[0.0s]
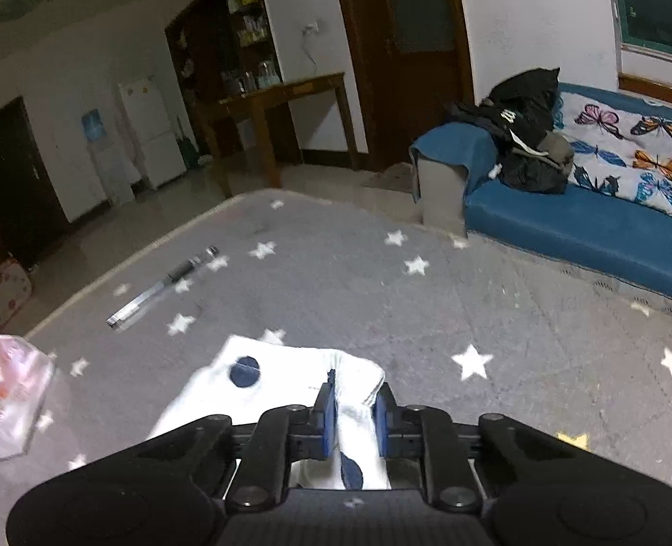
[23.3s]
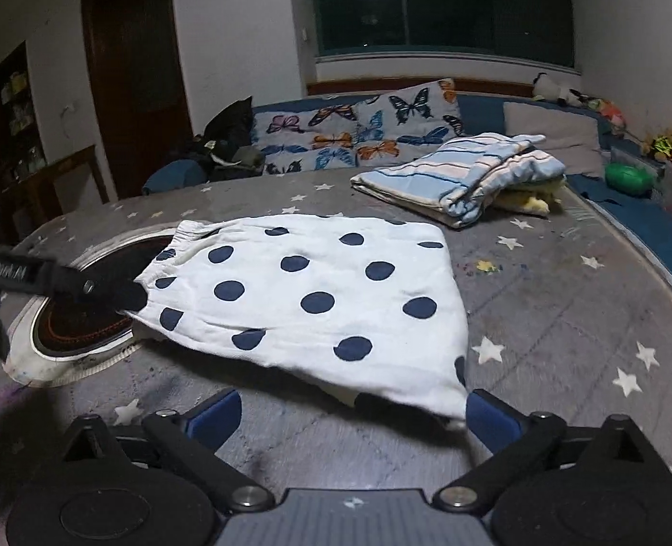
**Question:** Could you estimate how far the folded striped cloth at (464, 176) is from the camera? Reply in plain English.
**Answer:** It's 14.2 inches away.

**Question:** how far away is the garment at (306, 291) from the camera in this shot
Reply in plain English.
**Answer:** 9.2 inches.

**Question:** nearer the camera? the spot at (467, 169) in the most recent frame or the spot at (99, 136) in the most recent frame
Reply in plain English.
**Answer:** The spot at (467, 169) in the most recent frame is the nearer one.

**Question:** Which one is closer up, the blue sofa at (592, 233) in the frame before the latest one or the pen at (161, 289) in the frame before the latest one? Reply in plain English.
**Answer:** the pen

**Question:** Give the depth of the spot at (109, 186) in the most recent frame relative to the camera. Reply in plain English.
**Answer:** 97.9 inches.

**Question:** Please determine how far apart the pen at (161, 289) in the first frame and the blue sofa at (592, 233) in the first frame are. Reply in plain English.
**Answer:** About 41.0 inches apart.

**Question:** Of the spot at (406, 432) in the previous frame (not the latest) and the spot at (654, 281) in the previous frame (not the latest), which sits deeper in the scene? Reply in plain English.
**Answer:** The spot at (654, 281) in the previous frame (not the latest) is the farther one.

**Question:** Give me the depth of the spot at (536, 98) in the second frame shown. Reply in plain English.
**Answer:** I'd estimate 67.5 inches.

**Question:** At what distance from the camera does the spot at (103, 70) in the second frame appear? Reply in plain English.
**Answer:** Its depth is about 77.9 inches.

